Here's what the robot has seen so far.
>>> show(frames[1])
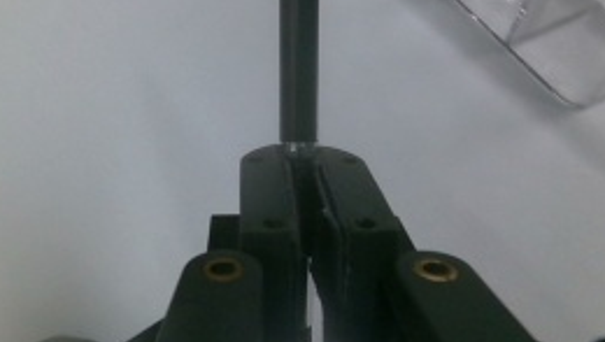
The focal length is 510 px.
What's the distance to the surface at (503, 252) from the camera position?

18.9cm from the camera.

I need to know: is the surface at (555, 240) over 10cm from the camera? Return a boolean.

true

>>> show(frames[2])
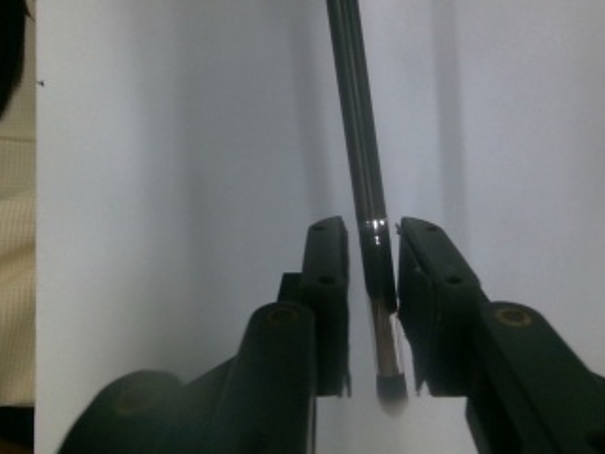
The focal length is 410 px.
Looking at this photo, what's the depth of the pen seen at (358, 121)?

I'd estimate 8.8cm.

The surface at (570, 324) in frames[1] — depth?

Its depth is about 17.7cm.

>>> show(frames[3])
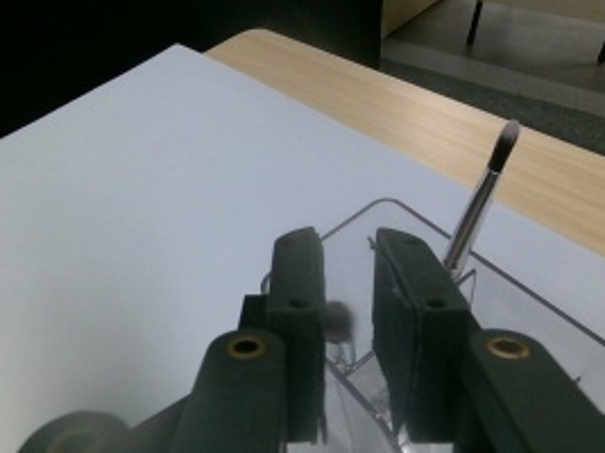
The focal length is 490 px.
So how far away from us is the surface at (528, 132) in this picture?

Looks like 37.6cm.

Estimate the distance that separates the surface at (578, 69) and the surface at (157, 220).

I get 154.1cm.

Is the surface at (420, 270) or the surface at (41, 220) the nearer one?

The closer one is the surface at (420, 270).

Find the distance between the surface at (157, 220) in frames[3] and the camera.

Depth: 34.8cm.

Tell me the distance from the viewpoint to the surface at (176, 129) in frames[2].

Depth: 16.1cm.

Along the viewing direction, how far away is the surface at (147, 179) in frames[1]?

Maybe 20.3cm.

